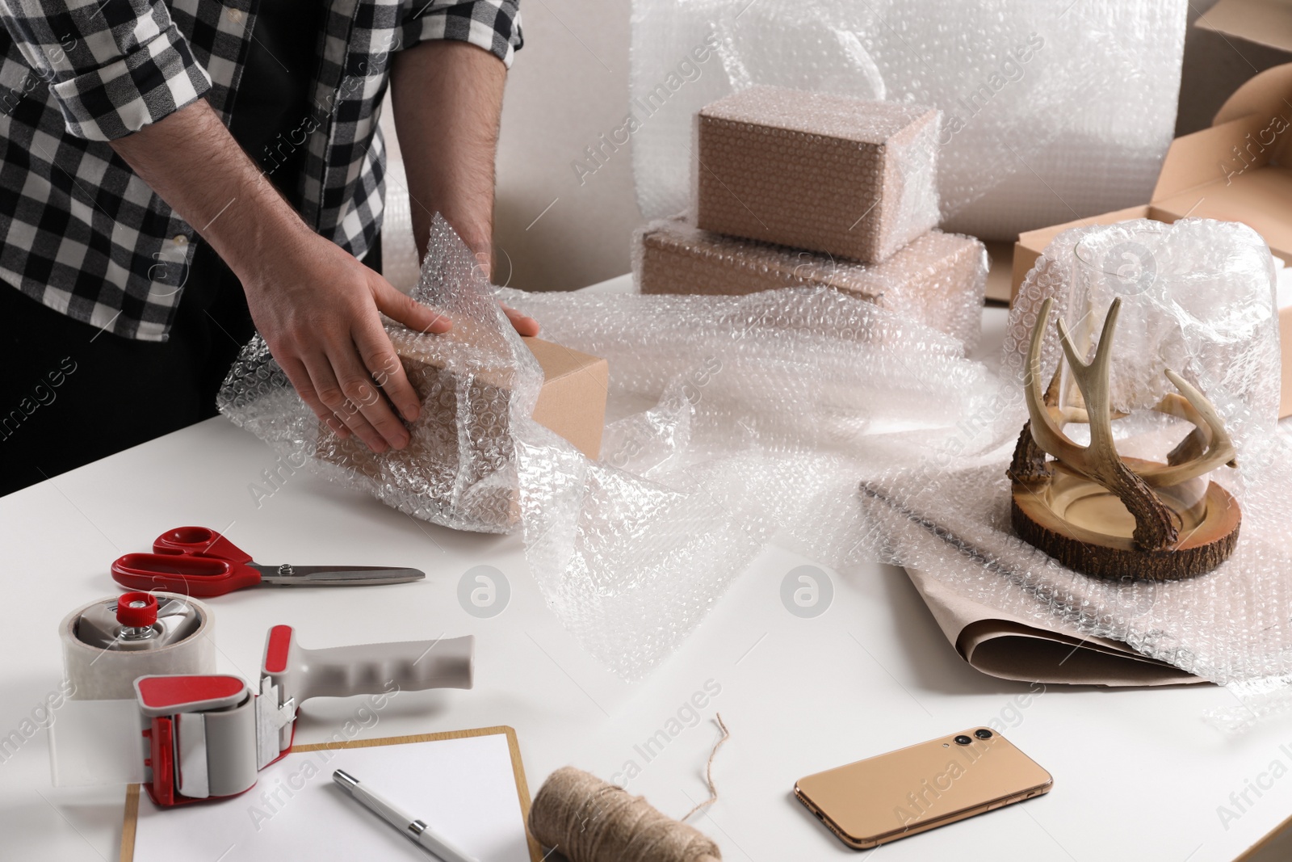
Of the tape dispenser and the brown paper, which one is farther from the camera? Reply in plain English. Comparing the brown paper with the tape dispenser, the object at greater depth is the brown paper.
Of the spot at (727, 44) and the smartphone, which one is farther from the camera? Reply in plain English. Comparing the smartphone with the spot at (727, 44), the object at greater depth is the spot at (727, 44).
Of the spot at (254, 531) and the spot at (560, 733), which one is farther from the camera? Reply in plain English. Comparing the spot at (560, 733) with the spot at (254, 531), the object at greater depth is the spot at (254, 531).
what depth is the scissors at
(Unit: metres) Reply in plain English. Along the camera's viewing axis, the scissors is 1.122 m out.
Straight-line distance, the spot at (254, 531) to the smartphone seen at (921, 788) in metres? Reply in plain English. From the spot at (254, 531) to the smartphone seen at (921, 788) it is 0.487 m.
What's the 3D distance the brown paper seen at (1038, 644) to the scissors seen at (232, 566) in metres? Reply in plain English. Taking depth into account, the brown paper seen at (1038, 644) and the scissors seen at (232, 566) are 0.502 m apart.
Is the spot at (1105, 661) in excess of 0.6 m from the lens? yes
